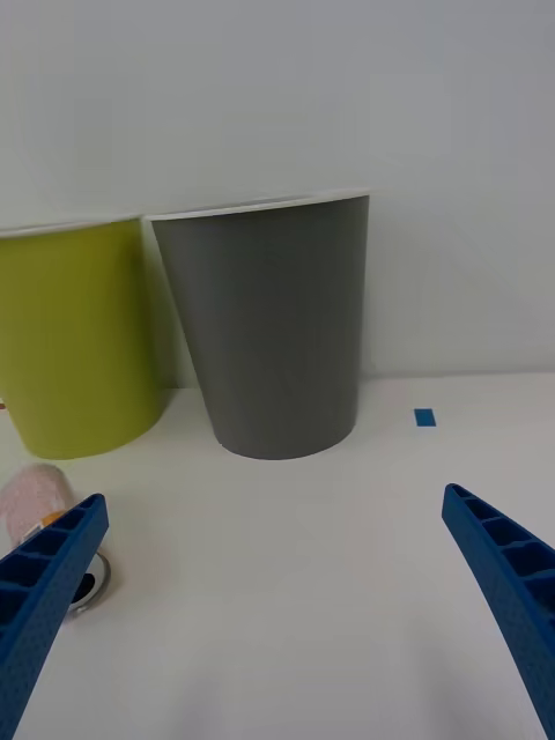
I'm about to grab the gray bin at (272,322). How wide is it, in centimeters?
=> 16 centimeters
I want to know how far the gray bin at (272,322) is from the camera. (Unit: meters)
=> 0.37 meters
